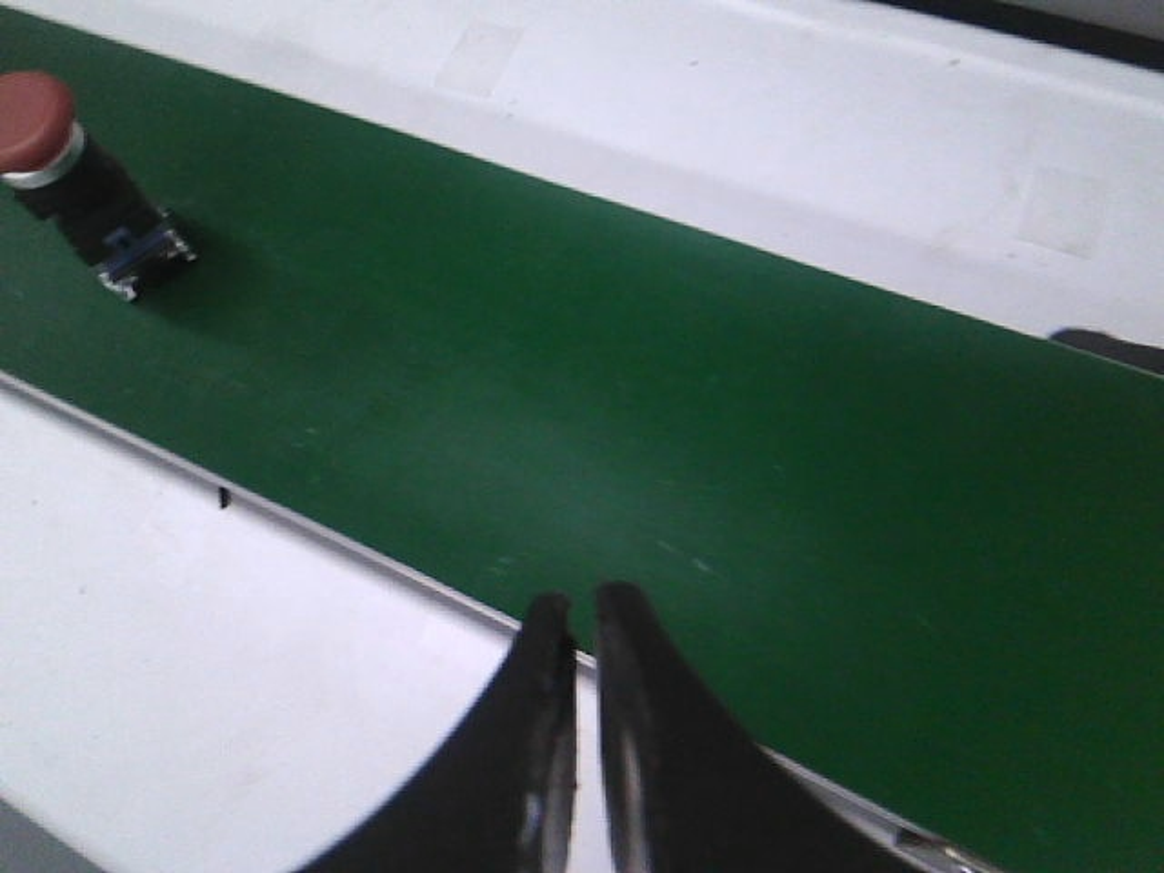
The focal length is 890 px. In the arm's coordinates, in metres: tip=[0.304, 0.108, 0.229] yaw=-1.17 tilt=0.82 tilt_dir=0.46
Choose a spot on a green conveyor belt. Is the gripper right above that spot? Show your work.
Green conveyor belt: at (883, 504)
Going straight down, the gripper lands at: (635, 766)
Error right in the picture ≈ 0.077 m
Error up in the picture ≈ 0.071 m
Picture right, in the arm's axes = (cos(yaw), sin(yaw)) = (cos(-1.17), sin(-1.17)) = (0.390, -0.921)
Picture up, in the arm's axes = (-sin(yaw), cos(yaw)) = (0.921, 0.390)
Move = error right × picture right + error up × picture up = 0.077 × (0.390, -0.921) + 0.071 × (0.921, 0.390) = (0.095, -0.043) m
New position = tip + move = (0.304, 0.108) + (0.095, -0.043) = (0.399, 0.065) m
Distance to move = √(0.095² + (-0.043)²) = 0.104 m
Lined up (within 0.02 m)? 0.104 ≥ 0.02, so no
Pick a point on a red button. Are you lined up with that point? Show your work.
Red button: at (33, 99)
Going straight down, the gripper lands at: (635, 766)
Error right in the picture ≈ -0.162 m
Error up in the picture ≈ 0.174 m
Picture right, in the arm's axes = (cos(yaw), sin(yaw)) = (cos(-1.17), sin(-1.17)) = (0.390, -0.921)
Picture up, in the arm's axes = (-sin(yaw), cos(yaw)) = (0.921, 0.390)
Move = error right × picture right + error up × picture up = -0.162 × (0.390, -0.921) + 0.174 × (0.921, 0.390) = (0.097, 0.217) m
New position = tip + move = (0.304, 0.108) + (0.097, 0.217) = (0.401, 0.325) m
Distance to move = √(0.097² + 0.217²) = 0.238 m
Lined up (within 0.02 m)? 0.238 ≥ 0.02, so no
